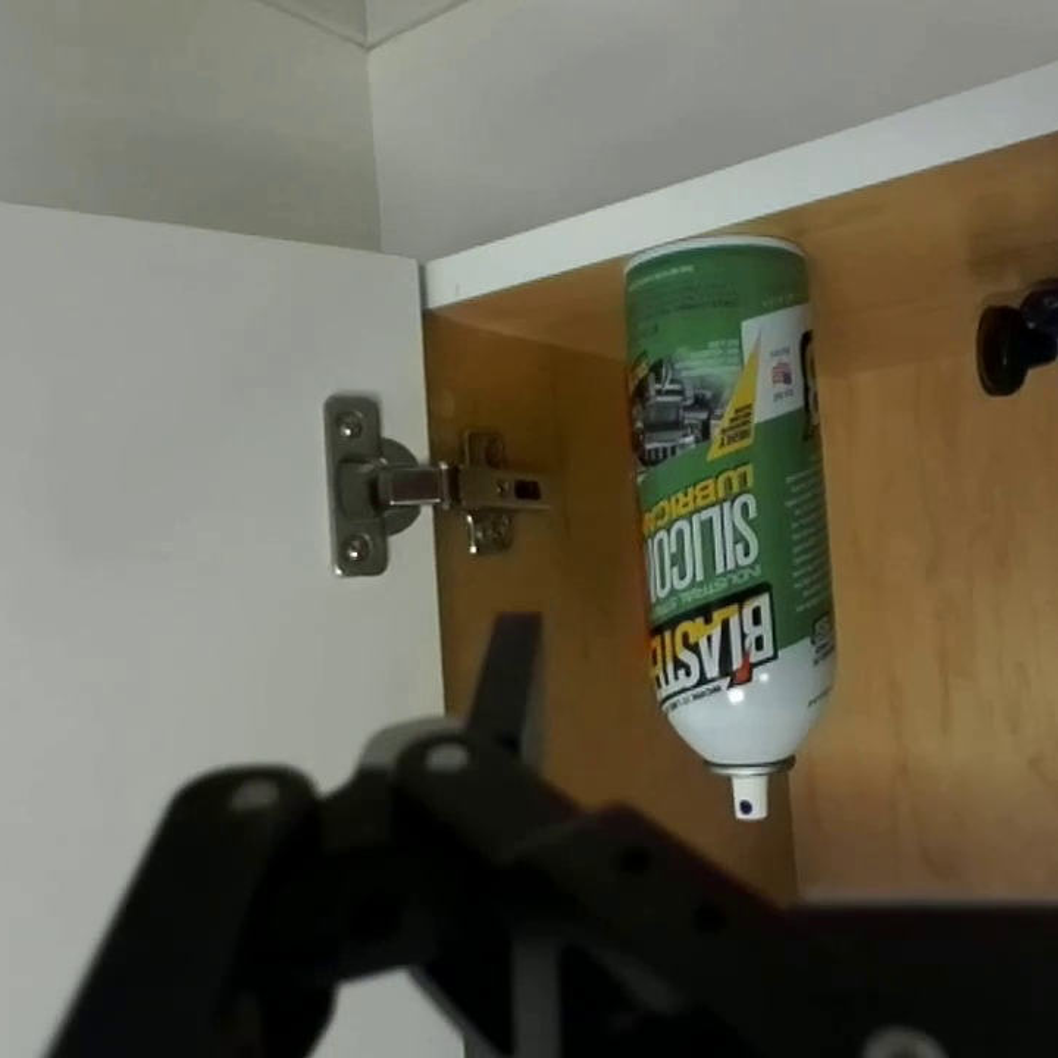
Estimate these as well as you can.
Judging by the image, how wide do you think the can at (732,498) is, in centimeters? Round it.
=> around 6 cm
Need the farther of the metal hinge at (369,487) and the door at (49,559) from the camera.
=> the metal hinge
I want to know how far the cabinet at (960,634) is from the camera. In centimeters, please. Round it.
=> around 59 cm
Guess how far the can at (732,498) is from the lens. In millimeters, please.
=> around 353 mm
